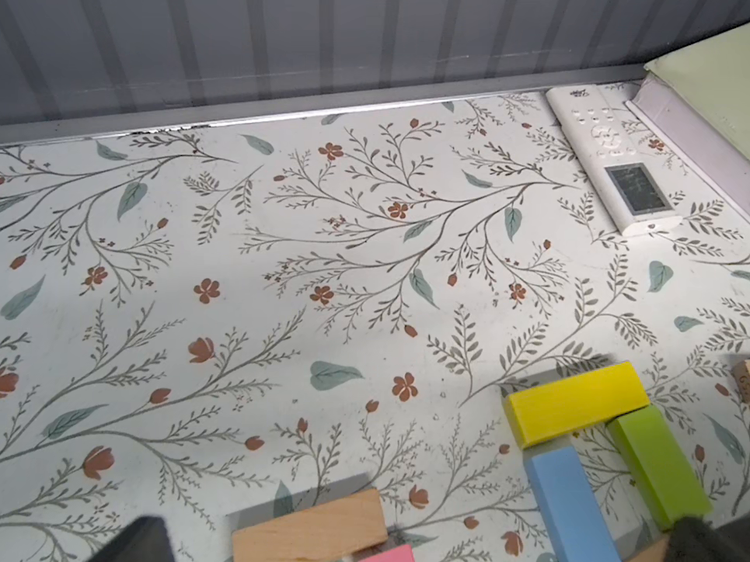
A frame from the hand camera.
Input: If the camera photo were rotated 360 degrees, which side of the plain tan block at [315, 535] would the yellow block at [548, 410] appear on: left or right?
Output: right
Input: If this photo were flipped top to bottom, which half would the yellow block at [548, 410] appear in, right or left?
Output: right
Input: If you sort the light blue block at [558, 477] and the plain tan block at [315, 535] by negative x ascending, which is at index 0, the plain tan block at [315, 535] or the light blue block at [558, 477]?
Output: the light blue block
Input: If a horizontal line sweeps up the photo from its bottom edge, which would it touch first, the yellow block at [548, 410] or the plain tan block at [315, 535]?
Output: the plain tan block
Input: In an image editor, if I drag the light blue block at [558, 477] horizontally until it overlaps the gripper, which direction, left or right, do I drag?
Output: left
